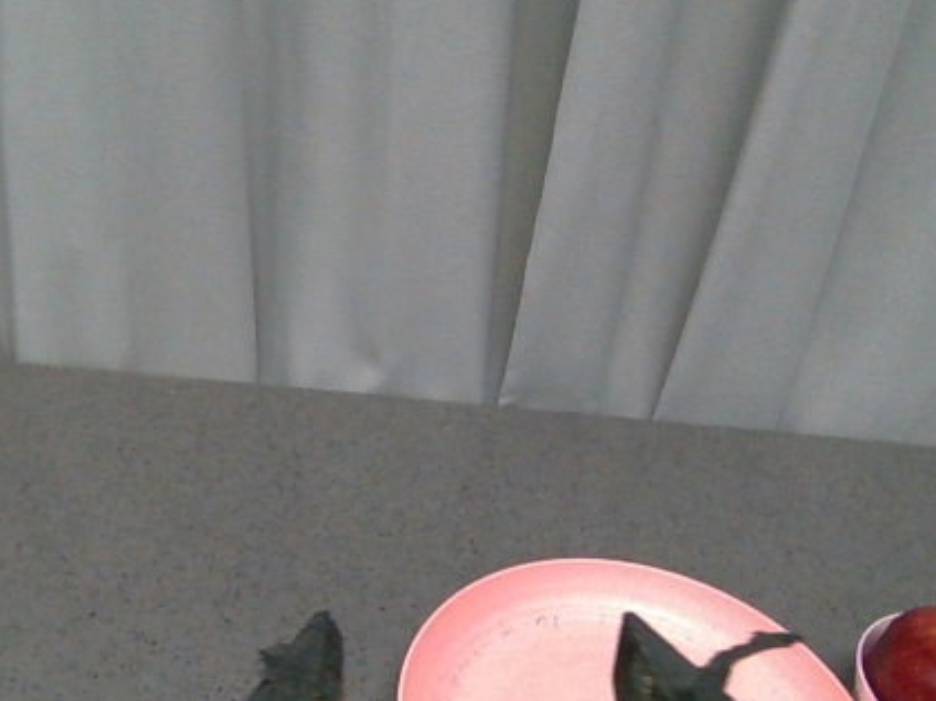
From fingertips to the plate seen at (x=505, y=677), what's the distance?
380mm.
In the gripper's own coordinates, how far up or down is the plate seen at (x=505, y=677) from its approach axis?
Down by 258mm.
